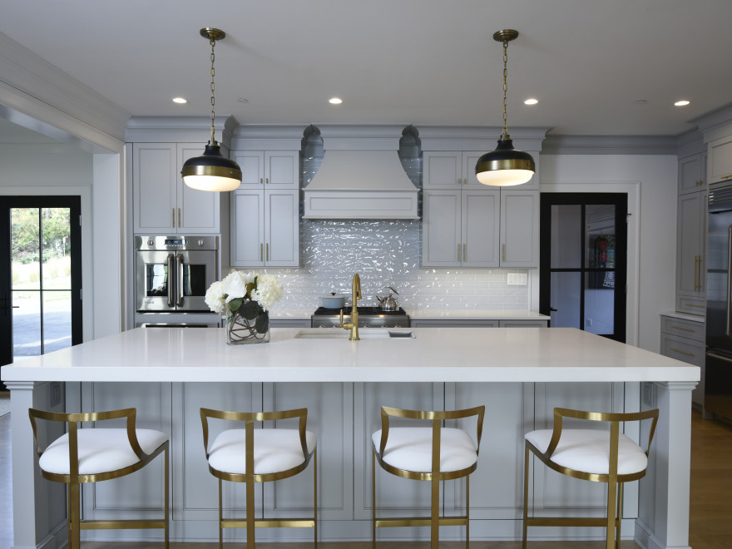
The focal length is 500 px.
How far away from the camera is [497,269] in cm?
518

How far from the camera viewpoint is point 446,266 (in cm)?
487

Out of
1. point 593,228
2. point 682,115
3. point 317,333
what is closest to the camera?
point 317,333

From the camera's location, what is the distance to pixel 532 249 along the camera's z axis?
4.85 meters

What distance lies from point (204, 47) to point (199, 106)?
1.19m

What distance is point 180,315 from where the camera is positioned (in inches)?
177

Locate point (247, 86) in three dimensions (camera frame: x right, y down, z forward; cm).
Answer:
(-86, -136, 366)

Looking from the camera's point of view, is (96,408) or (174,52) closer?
(96,408)

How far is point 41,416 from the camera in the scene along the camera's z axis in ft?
6.09

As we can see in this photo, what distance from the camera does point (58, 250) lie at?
525cm

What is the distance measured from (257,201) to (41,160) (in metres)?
2.41

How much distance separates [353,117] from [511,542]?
3.46m

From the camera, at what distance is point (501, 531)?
248cm

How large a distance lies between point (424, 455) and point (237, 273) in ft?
4.00

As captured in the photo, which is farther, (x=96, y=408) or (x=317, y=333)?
(x=317, y=333)

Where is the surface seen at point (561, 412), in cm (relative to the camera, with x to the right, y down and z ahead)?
(73, 51, 188)

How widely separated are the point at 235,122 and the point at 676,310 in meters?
4.72

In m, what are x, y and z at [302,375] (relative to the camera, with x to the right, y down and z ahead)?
(-0.25, 0.41, 2.02)

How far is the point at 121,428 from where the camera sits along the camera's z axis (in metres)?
2.19

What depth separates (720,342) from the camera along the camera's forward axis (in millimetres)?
4090

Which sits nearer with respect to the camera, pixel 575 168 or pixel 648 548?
pixel 648 548

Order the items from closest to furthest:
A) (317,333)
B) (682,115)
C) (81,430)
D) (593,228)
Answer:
(81,430) < (317,333) < (682,115) < (593,228)

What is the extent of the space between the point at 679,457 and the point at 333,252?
3.57 metres
